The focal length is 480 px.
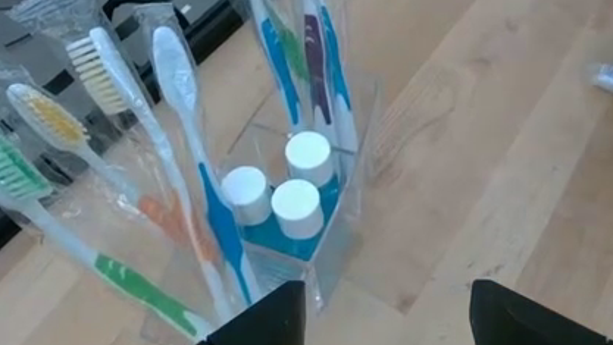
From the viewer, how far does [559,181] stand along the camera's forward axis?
318 millimetres

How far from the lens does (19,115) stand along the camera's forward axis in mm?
172

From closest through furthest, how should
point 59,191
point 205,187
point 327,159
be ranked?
point 59,191 → point 205,187 → point 327,159

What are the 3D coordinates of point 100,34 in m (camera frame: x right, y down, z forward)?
(-0.075, -0.050, 0.184)

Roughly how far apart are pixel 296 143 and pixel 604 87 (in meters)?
0.27

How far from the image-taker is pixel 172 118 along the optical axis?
20.0 centimetres

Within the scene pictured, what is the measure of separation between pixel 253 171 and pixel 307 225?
0.04 metres

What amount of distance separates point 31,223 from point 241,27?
30.2 cm

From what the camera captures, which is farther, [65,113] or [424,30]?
[424,30]

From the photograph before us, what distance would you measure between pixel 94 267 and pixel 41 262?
0.554 feet

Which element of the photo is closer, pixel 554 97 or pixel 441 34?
pixel 554 97

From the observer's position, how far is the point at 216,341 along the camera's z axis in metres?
0.07

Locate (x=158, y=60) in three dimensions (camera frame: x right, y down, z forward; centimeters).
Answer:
(-5.6, -4.2, 18.9)

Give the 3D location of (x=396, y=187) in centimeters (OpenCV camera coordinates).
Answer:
(6.3, 1.1, 32.9)

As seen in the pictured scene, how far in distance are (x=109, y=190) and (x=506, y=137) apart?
10.61 inches

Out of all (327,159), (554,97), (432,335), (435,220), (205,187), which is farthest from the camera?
(554,97)

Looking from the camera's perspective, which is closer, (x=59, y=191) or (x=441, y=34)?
(x=59, y=191)

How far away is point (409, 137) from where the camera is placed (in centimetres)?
35.2

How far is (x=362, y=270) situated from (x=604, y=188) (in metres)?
0.18

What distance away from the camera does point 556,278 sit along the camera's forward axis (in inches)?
11.05

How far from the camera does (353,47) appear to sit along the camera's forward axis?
408 mm

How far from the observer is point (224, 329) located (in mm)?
79

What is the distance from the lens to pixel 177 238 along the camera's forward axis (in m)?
0.22
